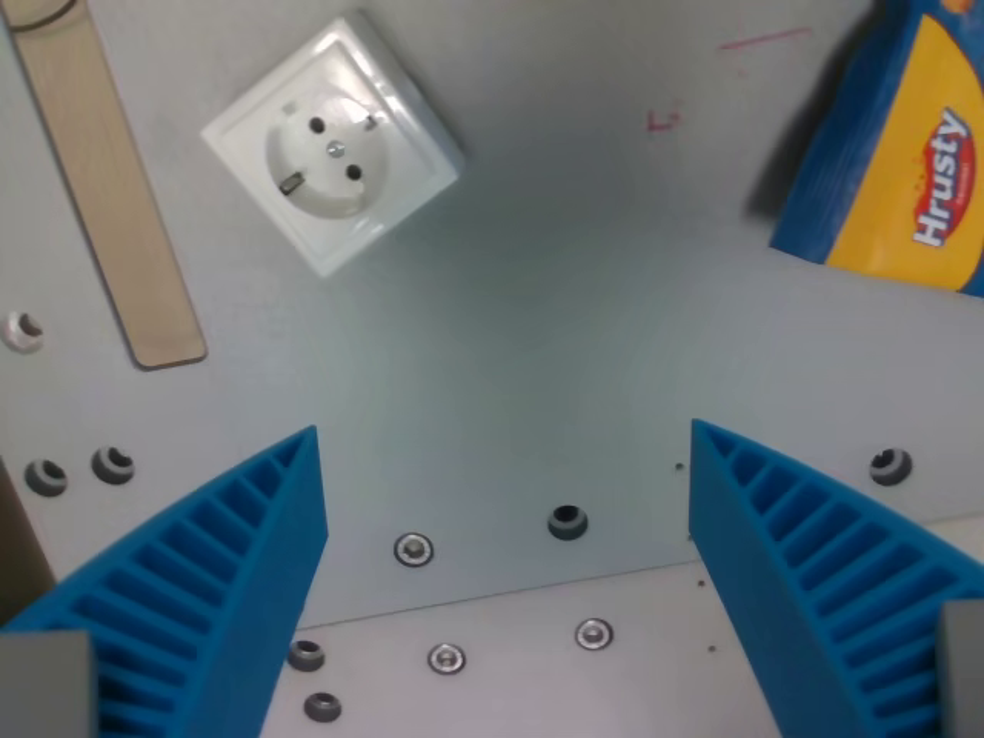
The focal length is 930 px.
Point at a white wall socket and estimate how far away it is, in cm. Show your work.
Pixel: (335, 145)
Edges: (261, 207), (414, 85)
Span in pixels = √((414 − 261)² + (207 − 85)²) = 196 px
Physical span ≈ 6.8 cm
Distance from the camera = focal length × physical span / span in pixels = 930 × 6.8 / 196 = 32.3 cm
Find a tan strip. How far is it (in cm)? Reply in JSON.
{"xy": [63, 57], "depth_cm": 33.8}
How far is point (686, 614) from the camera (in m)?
0.43
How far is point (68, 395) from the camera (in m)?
0.39
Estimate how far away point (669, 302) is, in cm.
37.5
